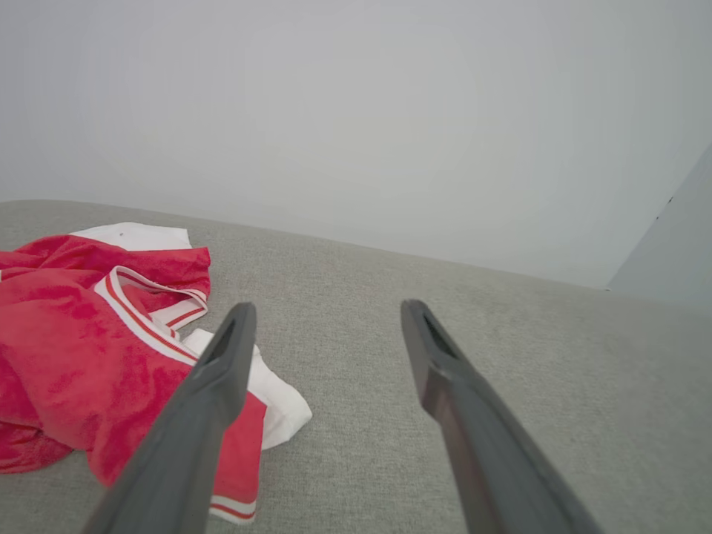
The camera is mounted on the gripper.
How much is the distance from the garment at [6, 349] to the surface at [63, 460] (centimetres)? ~7.1 centimetres
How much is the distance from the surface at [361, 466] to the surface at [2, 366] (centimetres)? ~18.9 centimetres
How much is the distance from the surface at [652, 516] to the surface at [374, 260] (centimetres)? ~30.0 centimetres
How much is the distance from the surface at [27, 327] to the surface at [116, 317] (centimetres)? ~4.1 centimetres
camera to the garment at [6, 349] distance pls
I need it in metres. The camera is 0.149 metres from the garment at [6, 349].
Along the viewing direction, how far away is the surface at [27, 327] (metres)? The camera is 0.165 metres from the surface at [27, 327].
